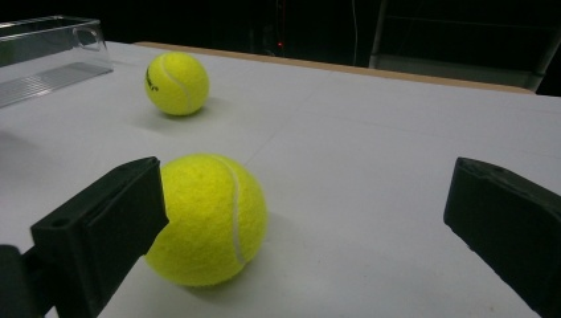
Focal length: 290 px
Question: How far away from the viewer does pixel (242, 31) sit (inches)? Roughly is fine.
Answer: 55

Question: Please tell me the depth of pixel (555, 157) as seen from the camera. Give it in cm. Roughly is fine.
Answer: 25

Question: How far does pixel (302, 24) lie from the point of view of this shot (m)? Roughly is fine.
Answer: 1.70

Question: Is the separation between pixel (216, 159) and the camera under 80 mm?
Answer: No.

